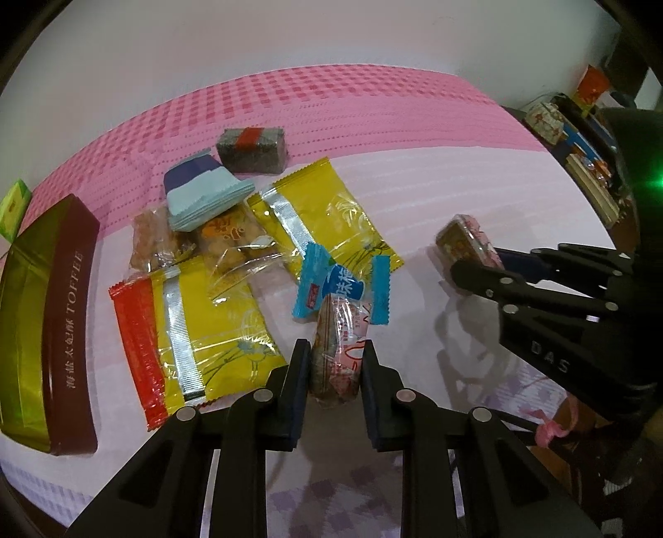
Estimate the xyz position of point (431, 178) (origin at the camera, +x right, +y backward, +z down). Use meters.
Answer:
(0.097, -0.222, -0.100)

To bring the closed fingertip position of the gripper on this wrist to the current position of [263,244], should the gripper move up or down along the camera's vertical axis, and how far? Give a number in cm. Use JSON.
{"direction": "up", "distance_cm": 5.6}

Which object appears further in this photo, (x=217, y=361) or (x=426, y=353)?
(x=426, y=353)

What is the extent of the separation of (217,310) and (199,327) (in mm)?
15

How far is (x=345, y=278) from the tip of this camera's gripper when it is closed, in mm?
37

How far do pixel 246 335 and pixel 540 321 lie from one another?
143mm

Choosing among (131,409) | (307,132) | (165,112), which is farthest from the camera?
(165,112)

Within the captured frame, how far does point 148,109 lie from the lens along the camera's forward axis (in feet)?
0.927

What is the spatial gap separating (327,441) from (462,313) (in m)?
0.125

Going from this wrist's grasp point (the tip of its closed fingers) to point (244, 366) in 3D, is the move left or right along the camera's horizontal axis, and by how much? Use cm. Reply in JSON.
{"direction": "left", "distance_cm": 4.6}

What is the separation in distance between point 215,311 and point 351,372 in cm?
8.2

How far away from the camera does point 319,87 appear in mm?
295

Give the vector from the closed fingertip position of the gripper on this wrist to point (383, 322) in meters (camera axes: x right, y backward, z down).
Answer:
(0.032, -0.026, -0.009)

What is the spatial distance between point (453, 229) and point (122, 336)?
0.233 metres

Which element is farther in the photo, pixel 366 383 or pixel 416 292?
pixel 416 292

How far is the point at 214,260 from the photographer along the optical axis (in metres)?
0.142

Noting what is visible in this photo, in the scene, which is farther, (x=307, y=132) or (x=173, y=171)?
(x=307, y=132)

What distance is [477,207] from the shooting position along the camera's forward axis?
0.695 ft

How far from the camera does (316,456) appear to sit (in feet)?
0.401

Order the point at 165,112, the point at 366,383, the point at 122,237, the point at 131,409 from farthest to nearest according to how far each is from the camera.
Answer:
the point at 165,112 → the point at 122,237 → the point at 131,409 → the point at 366,383

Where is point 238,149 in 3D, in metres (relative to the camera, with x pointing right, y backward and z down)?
(-0.079, -0.184, -0.111)

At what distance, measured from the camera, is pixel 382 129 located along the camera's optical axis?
0.252 metres

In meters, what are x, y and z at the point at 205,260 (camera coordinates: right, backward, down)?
(-0.079, -0.144, -0.013)

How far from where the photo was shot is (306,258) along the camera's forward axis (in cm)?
14.5

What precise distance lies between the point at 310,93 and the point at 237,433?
379 mm

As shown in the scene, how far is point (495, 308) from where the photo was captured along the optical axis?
16.8 cm

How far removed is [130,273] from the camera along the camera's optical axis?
12.9cm
